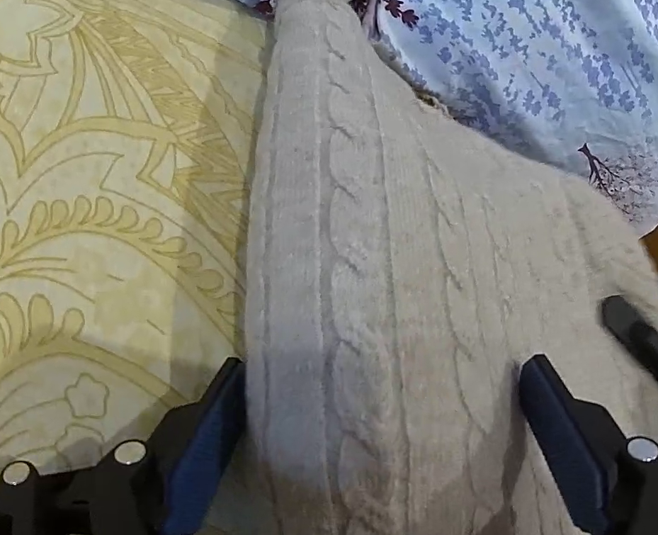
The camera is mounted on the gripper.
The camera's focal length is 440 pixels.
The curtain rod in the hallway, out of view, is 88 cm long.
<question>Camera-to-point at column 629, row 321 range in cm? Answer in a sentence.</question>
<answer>The camera is separated from the point at column 629, row 321 by 15.9 cm.</answer>
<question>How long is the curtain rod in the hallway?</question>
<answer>The curtain rod in the hallway is 88 cm long.</answer>
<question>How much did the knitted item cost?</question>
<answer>I can't tell its price from the photo.</answer>
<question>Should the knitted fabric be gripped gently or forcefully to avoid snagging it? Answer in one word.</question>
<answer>Gently</answer>
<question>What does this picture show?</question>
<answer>A cream cable-knit garment or cloth lies on a yellow patterned sheet between dark gripper fingers, with a pale blue floral fabric behind it.</answer>
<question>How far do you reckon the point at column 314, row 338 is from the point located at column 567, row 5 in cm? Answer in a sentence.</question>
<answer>The point located at column 567, row 5 lies at a distance from the point at column 314, row 338 of about 21.0 cm.</answer>
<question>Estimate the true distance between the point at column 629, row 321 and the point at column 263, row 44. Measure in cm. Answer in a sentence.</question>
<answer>The distance from the point at column 629, row 321 to the point at column 263, row 44 is 20.1 cm.</answer>
